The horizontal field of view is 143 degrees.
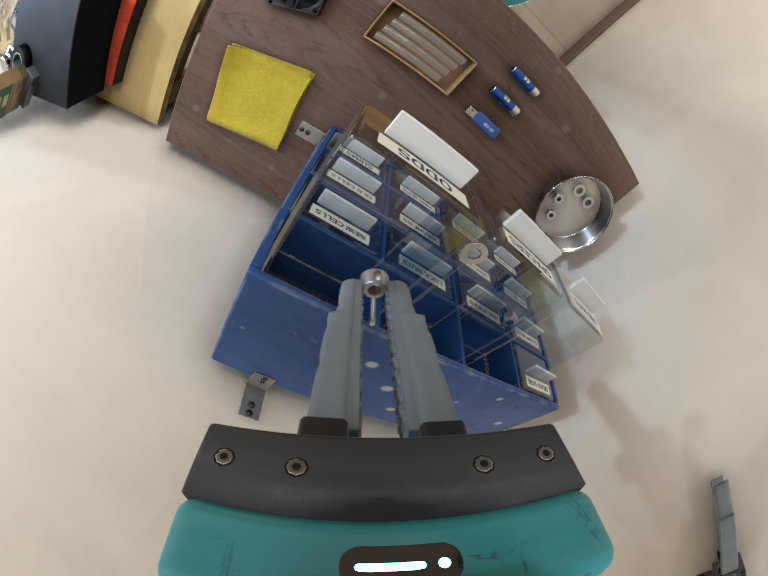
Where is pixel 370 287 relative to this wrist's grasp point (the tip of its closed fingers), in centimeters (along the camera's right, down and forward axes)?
(-0.2, -0.3, 0.0)

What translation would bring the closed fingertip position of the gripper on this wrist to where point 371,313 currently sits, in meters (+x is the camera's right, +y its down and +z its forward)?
(-0.001, 0.011, -0.003)

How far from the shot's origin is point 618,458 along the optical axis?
0.991ft

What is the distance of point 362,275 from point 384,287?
14 mm

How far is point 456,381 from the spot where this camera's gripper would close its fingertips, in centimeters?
15.7

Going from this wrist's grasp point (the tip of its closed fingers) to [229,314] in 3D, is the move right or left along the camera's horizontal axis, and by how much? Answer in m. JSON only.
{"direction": "left", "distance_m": 0.115}

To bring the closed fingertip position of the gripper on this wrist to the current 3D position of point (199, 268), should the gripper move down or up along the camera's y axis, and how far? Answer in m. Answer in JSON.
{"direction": "up", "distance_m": 0.028}

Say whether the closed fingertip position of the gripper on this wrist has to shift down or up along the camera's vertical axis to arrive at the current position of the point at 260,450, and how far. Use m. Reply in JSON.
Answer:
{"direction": "down", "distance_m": 0.029}

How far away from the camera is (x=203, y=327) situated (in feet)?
1.02

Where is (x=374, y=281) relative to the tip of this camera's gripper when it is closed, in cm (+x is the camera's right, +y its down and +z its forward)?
(0.1, -0.6, -2.1)

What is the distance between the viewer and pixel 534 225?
0.19m

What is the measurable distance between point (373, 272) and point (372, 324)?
0.03 meters

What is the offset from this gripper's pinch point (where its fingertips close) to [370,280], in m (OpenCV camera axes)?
(-0.002, -0.007, -0.009)

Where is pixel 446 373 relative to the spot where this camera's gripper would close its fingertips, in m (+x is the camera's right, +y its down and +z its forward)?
(0.061, 0.073, 0.097)

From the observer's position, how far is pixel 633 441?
296mm

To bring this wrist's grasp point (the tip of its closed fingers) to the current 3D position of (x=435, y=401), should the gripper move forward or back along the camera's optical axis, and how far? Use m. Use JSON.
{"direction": "back", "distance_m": 0.085}

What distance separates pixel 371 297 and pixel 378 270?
22 mm

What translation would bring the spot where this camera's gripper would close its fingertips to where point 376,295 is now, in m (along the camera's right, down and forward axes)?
(0.001, 0.001, -0.003)

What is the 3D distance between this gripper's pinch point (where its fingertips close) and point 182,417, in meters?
0.25

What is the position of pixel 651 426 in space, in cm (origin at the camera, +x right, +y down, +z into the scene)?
(37.3, 19.3, 28.2)
